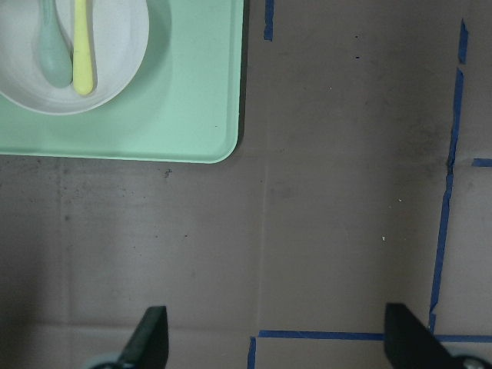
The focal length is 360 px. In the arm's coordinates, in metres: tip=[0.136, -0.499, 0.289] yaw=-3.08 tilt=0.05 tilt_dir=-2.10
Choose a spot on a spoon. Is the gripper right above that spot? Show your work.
Spoon: at (55, 61)
Going straight down, the gripper lands at: (253, 216)
Offset right in the picture ≈ -0.227 m
Offset up in the picture ≈ 0.191 m
Picture right, in the arm's axes = (cos(yaw), sin(yaw)) = (cos(-3.08), sin(-3.08)) = (-0.998, -0.062)
Picture up, in the arm's axes = (-sin(yaw), cos(yaw)) = (0.062, -0.998)
Move = offset right * picture right + offset up * picture up = -0.227 * (-0.998, -0.062) + 0.191 * (0.062, -0.998) = (0.238, -0.177) m
New position = tip + move = (0.136, -0.499) + (0.238, -0.177) = (0.374, -0.676) m
Distance to move = sqrt(0.238^2 + (-0.177)^2) = 0.297 m
Lined up (within 0.02 m)? 0.297 >= 0.02, so no
